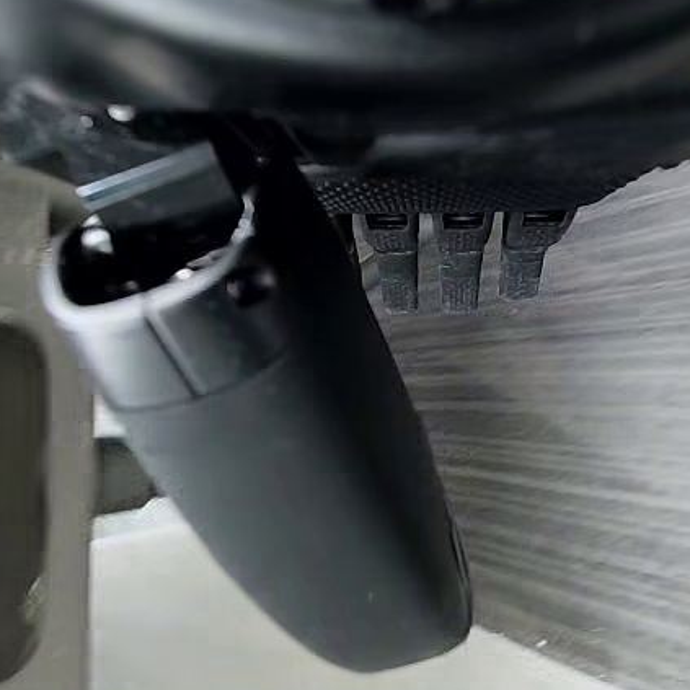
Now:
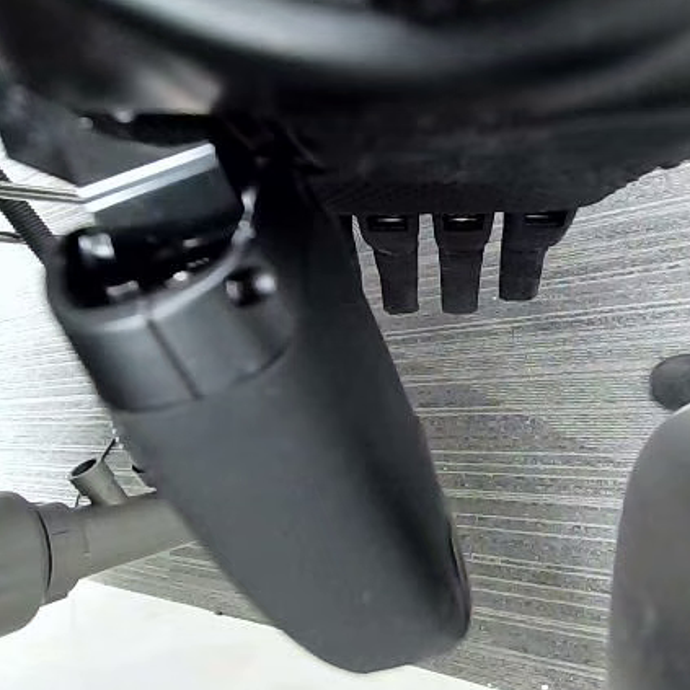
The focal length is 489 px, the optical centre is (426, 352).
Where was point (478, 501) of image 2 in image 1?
[498, 482]
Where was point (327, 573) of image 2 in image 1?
on the gripper
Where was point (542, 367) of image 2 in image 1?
[550, 372]
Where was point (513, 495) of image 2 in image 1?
[524, 479]
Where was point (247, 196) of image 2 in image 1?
on the gripper
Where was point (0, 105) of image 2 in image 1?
on the gripper
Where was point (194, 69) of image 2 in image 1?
on the gripper
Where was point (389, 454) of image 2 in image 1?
on the gripper
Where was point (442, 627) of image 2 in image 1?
on the gripper
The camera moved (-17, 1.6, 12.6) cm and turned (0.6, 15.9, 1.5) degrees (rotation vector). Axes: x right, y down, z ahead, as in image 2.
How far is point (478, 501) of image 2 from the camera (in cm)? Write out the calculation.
Match in image 1: (498, 482)
Lens distortion: small
Corrected for the turn = (498, 482) rotated by (-0.6, -15.9, -1.5) degrees = (365, 487)
Shift in x = 365 - 478 = -113 px
Pixels from centre = 365 - 426 = -61 px
Depth = (focal length · move right - pixels from centre · move ahead) / shift = (489 · (-17) - (-61) · 12.6) / (-113) = (-8313 - (-768.6)) / (-113) = -7544.4 / (-113) = 66.8 cm
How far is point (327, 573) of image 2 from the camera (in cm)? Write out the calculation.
Match in image 1: it moves with the camera, so can't triangulate
Estimated depth ≈ 6.5 cm
